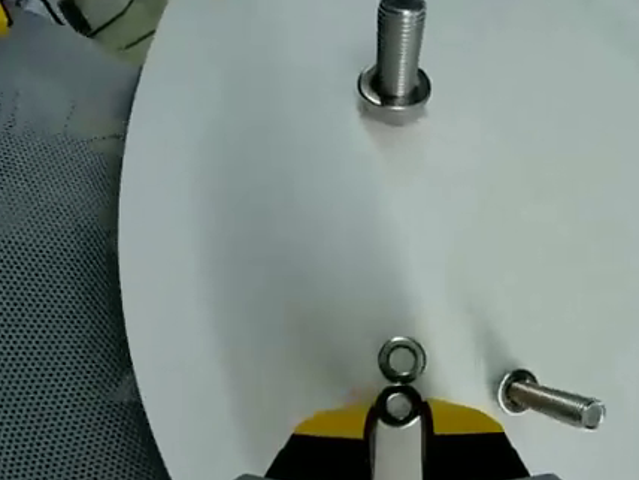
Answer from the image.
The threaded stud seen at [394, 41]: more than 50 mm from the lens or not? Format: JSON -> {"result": true}
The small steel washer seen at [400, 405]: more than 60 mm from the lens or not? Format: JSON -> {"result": true}
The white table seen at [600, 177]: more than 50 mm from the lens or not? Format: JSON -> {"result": true}
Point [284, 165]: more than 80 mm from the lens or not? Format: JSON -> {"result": true}
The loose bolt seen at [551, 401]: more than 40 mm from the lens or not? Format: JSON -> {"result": true}
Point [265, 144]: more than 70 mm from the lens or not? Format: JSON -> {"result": true}
